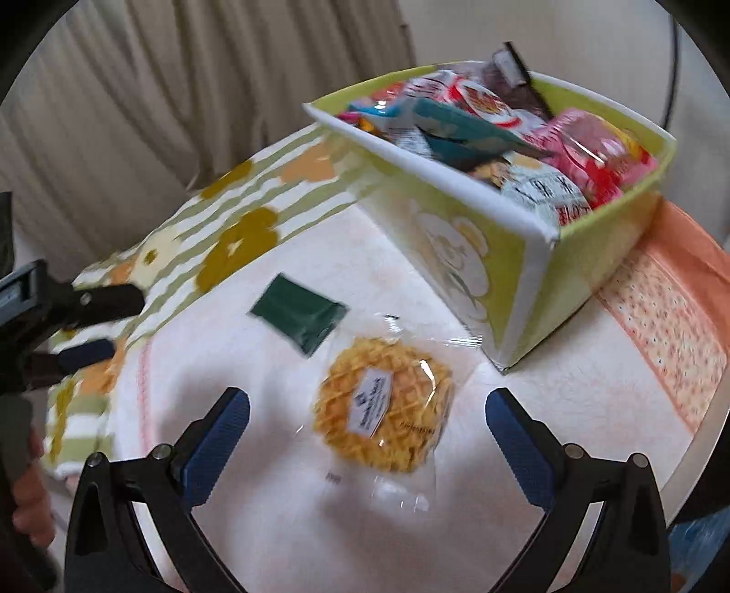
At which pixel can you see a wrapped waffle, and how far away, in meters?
[383,404], 0.200 meters

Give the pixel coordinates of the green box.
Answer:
[525, 283]

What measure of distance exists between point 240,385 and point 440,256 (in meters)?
0.225

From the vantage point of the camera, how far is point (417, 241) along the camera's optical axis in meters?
0.211

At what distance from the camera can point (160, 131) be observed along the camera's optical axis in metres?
0.729

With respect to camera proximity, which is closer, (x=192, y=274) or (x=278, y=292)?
(x=278, y=292)

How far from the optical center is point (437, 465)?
18.1cm

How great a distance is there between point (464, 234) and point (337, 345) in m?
0.161

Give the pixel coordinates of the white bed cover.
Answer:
[283, 456]

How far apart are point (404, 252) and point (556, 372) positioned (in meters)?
0.186

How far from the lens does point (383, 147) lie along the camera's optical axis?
14.1 centimetres

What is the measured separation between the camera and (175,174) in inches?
38.37

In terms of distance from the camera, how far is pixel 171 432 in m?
0.250

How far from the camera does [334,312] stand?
0.273m

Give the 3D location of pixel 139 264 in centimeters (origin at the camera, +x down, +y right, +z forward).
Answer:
(-18.4, -89.6, 83.2)

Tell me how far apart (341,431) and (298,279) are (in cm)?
17.6

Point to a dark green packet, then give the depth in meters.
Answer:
(299, 313), 0.283 meters

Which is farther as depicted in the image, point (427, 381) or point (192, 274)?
point (192, 274)

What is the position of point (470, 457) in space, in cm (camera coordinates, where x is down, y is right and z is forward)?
(10.9, 7.8, 17.7)

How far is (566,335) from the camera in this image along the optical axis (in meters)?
0.199

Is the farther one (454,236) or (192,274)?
(192,274)
